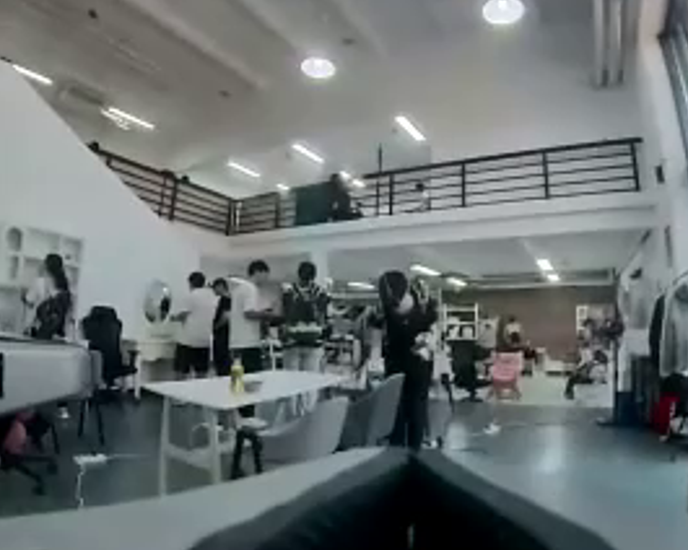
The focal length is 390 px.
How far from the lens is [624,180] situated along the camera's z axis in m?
4.55

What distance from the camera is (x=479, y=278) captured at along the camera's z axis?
6420 millimetres

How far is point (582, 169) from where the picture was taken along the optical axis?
190.48 inches

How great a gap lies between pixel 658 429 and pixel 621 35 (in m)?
5.03

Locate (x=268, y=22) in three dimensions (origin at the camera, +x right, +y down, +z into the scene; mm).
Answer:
(-1270, -3863, 5465)

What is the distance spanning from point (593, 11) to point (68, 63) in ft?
27.40

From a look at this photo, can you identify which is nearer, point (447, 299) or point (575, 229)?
point (575, 229)

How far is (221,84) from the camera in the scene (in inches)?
268.54

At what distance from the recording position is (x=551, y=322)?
5669 mm

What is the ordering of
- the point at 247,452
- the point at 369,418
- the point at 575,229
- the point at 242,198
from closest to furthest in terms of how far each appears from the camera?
the point at 247,452 < the point at 369,418 < the point at 575,229 < the point at 242,198

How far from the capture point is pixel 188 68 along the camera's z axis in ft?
20.82

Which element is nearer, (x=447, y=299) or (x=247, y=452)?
(x=247, y=452)

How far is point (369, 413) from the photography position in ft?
6.90

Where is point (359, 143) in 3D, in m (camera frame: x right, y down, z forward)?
(0.237, -2.312, 6.732)

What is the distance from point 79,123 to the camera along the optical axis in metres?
6.09

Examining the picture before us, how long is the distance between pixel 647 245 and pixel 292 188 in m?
5.93

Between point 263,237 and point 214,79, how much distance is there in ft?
9.92

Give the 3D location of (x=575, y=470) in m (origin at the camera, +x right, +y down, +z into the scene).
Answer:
(1.653, 1.483, 2.420)

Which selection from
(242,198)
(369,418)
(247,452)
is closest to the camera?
(247,452)

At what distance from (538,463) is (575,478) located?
447 millimetres

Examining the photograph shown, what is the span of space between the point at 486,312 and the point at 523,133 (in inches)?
117.37

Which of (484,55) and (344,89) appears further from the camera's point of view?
(344,89)

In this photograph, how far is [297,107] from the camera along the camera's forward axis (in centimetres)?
692.1
